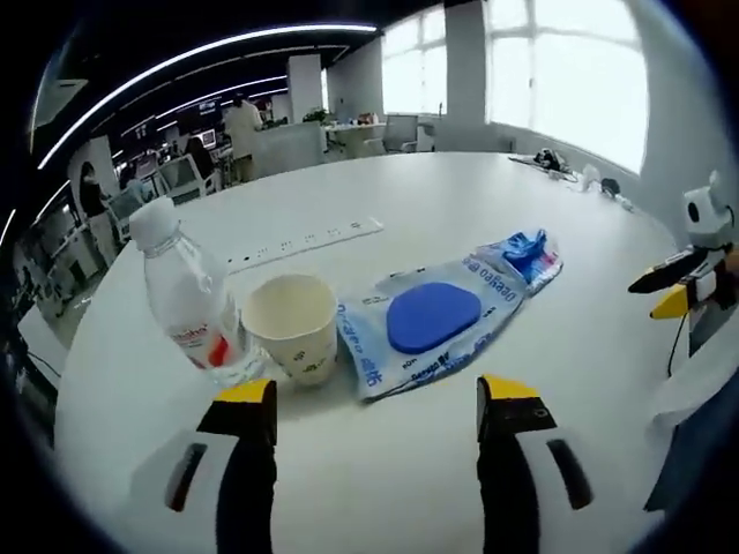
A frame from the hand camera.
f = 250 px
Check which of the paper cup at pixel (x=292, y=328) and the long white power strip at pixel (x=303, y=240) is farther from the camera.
the long white power strip
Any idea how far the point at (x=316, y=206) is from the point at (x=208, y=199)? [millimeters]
507 mm
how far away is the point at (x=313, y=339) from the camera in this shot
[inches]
6 in
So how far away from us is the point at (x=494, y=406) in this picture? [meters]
0.08 m
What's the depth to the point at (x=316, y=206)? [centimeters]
51 cm
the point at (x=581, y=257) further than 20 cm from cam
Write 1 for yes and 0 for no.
1
